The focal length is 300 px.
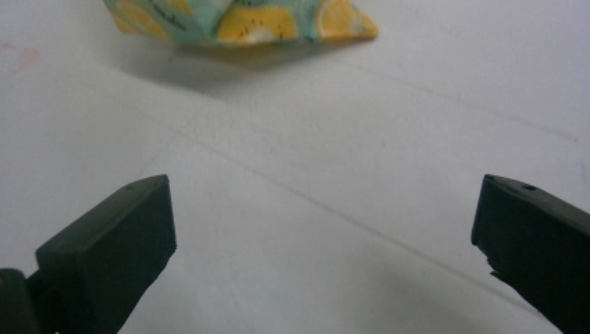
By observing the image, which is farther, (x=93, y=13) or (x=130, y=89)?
(x=93, y=13)

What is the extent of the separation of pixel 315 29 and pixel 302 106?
5.9 centimetres

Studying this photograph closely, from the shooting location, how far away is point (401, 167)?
14.9cm

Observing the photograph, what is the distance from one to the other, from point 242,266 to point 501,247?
95 millimetres

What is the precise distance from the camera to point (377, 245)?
13.0 cm

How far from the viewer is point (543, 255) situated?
68mm

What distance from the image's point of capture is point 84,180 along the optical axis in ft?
0.531

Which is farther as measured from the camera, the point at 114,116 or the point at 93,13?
the point at 93,13

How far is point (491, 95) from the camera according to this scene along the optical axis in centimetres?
16.7

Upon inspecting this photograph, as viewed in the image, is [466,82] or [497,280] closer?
[497,280]

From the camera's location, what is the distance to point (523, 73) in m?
0.174

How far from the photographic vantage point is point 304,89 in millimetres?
181

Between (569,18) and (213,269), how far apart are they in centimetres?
26.1

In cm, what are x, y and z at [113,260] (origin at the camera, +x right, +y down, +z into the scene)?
(-3.8, 2.0, 6.3)

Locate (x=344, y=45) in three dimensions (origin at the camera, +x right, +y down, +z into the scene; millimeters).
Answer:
(33, -81, 198)

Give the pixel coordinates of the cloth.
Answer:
[244, 21]

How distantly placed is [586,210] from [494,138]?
47 millimetres

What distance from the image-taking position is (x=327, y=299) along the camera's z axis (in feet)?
0.397
